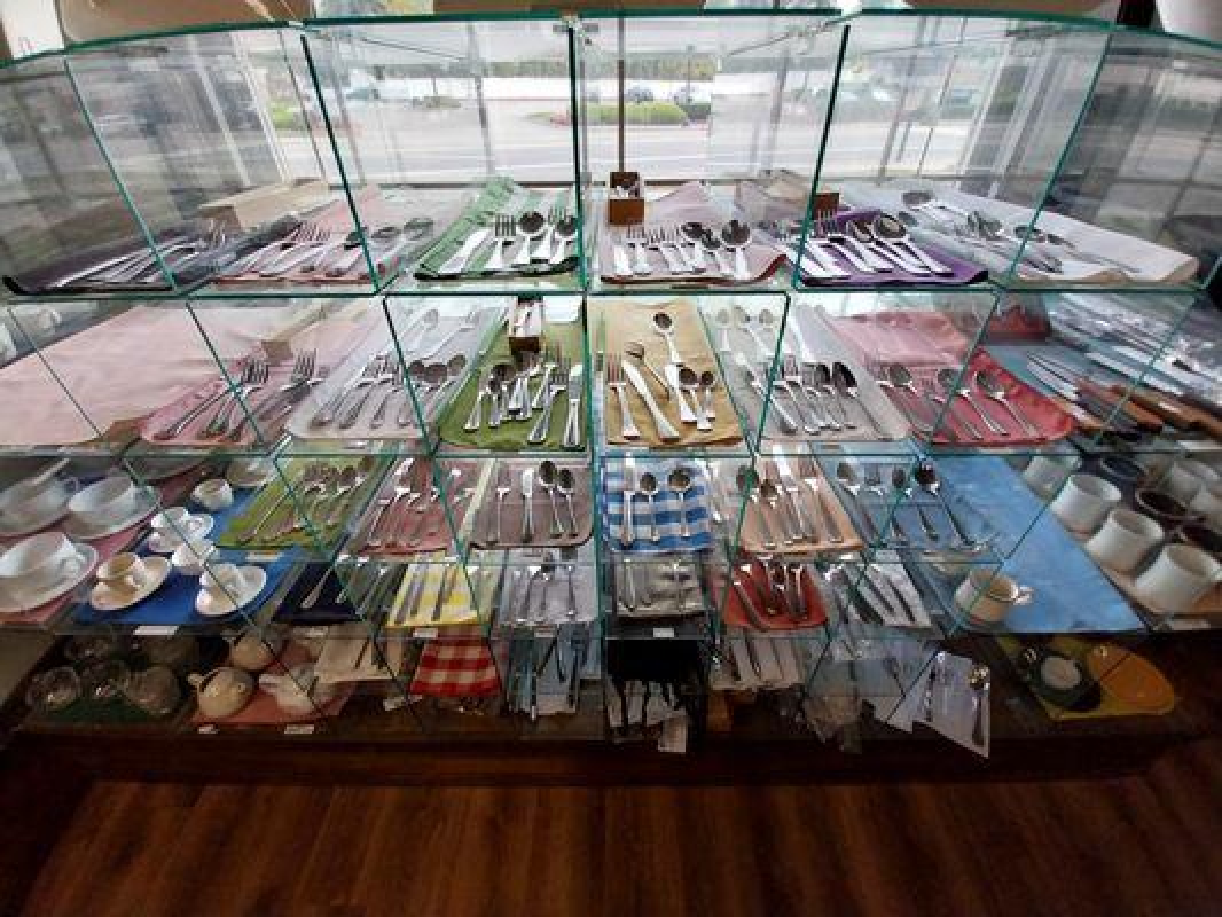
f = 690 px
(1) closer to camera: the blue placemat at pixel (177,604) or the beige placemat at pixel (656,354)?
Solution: the beige placemat
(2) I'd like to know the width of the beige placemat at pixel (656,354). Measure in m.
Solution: about 0.30 m
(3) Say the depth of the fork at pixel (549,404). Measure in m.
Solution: about 1.14 m
